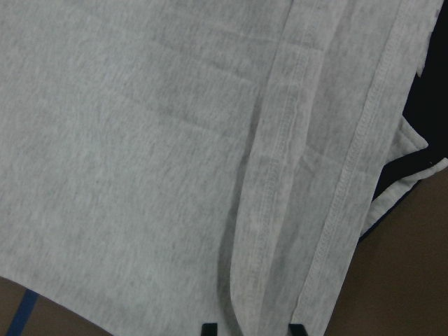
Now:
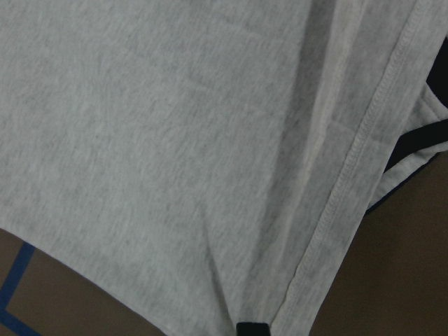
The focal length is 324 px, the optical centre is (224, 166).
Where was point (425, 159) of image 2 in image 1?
[408, 186]
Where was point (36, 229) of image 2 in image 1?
[40, 276]
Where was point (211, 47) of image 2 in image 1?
[203, 92]
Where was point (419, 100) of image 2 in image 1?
[398, 132]
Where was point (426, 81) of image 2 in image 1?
[402, 114]
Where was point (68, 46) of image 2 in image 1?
[67, 97]
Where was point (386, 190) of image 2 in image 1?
[375, 217]
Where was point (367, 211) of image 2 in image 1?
[360, 238]
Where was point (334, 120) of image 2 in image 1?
[321, 154]
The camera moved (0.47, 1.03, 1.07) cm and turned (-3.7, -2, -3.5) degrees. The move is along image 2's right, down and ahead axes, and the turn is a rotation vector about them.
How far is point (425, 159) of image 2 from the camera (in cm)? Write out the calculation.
Match in image 1: (408, 186)
Lens distortion: small
With the camera's turn undone = (408, 186) rotated by (3.7, 2, 3.5) degrees = (422, 177)
Shift in y = 177 - 159 = 18 px
Pixels from centre = 177 - 166 = 11 px
Depth = (focal length × move down - pixels from centre × move ahead) / shift = (324 × 1.03 - 11 × 1.07) / 18 = (333.72 - 11.77) / 18 = 321.95 / 18 = 17.9 cm
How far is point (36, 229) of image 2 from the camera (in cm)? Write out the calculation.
Match in image 1: (40, 276)
Lens distortion: small
With the camera's turn undone = (40, 276) rotated by (3.7, 2, 3.5) degrees = (52, 241)
Shift in x = 52 - 36 = 16 px
Pixels from centre = 52 - 224 = -172 px
Depth = (focal length × move right - pixels from centre × move ahead) / shift = (324 × 0.47 - (-172) × 1.07) / 16 = (152.28 - (-184.04)) / 16 = 336.32 / 16 = 21.0 cm
